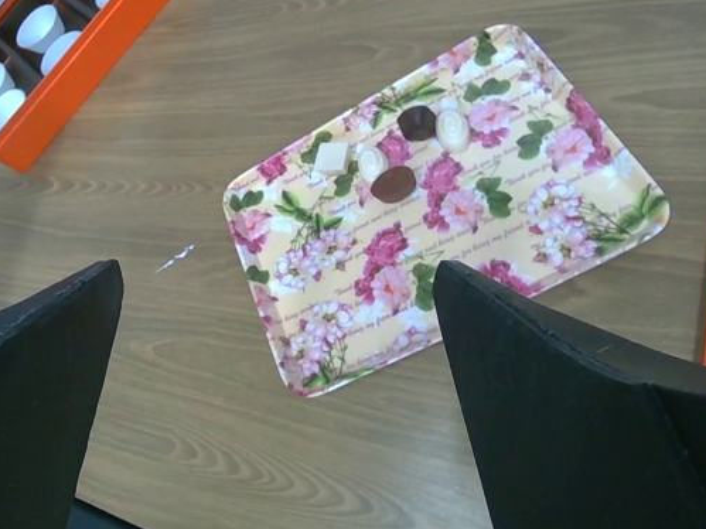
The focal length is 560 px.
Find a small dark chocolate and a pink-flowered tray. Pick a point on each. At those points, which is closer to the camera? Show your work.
Small dark chocolate: pixel (418, 119), depth ≈ 44.7 cm
Pink-flowered tray: pixel (546, 197), depth ≈ 40.3 cm
Comparison: 40.3 < 44.7
Answer: pink-flowered tray
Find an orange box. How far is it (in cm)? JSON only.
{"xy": [109, 30], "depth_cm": 65.8}
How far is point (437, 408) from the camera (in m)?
0.388
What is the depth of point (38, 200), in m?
0.660
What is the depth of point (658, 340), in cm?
34.6
